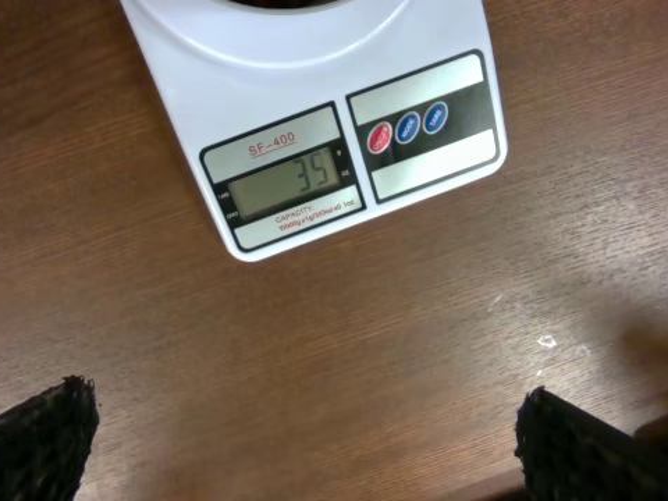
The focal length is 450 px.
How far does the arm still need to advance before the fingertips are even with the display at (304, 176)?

About 14.4 cm, forward only.

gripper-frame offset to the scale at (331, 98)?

It's 0.8 cm to the right, 4.4 cm up and 14.9 cm forward.

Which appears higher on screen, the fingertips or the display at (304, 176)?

The display at (304, 176) is higher in the picture.

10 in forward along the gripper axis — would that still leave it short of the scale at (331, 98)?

no

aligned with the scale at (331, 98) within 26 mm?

no

